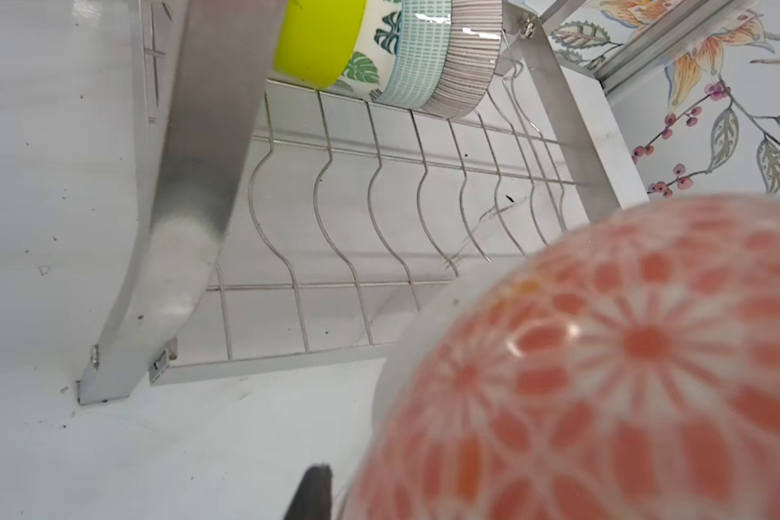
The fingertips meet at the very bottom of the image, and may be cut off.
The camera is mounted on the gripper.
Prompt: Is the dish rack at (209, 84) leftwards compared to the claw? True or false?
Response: True.

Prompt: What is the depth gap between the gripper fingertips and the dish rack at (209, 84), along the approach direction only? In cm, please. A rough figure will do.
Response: 4 cm.

